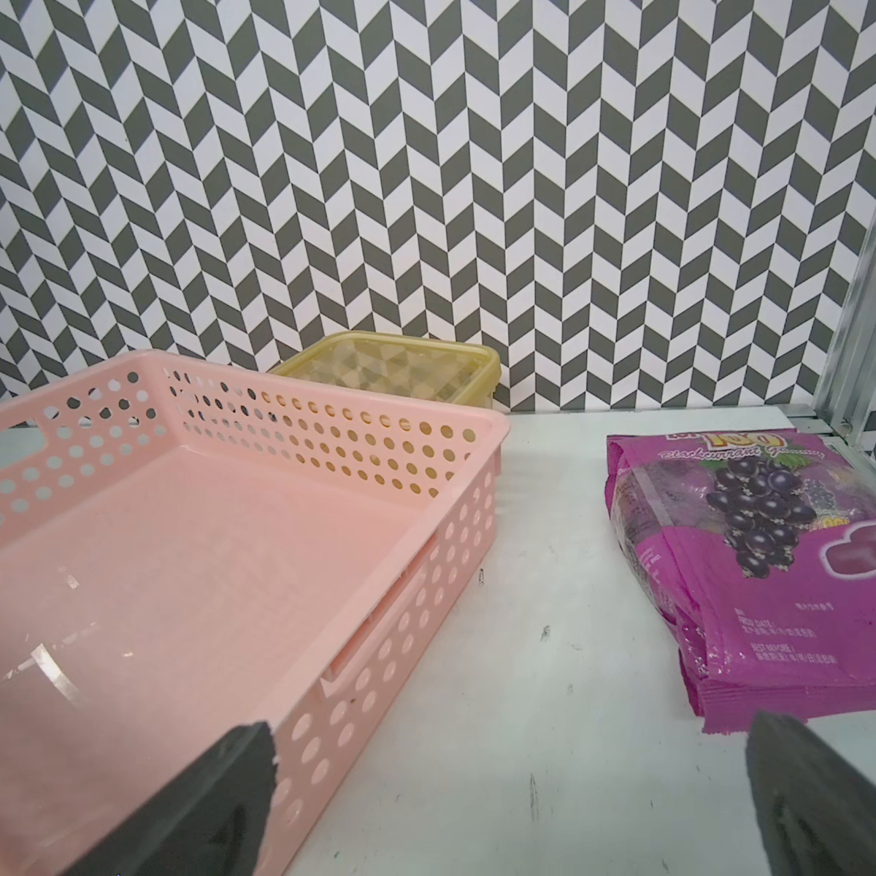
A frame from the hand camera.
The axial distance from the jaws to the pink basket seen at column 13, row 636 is 0.133 m.
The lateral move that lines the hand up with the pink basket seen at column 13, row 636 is 0.246 m to the left.
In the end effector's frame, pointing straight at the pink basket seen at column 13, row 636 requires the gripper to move down.
